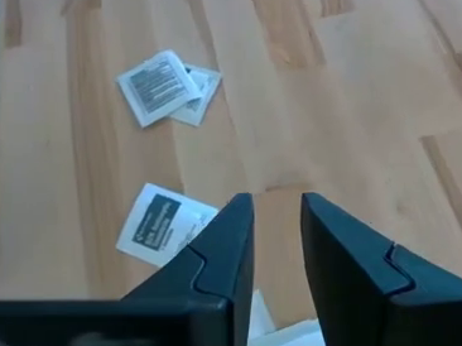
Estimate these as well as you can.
Operator: How far in the gripper's pointing direction does the packet at (285, 344) lie beyond the fingertips, in centimeters? Round it.
Robot: 10 cm
Operator: Wrist camera view: which way, up or down, to aim the gripper at the packet at (285, 344)?
Robot: down
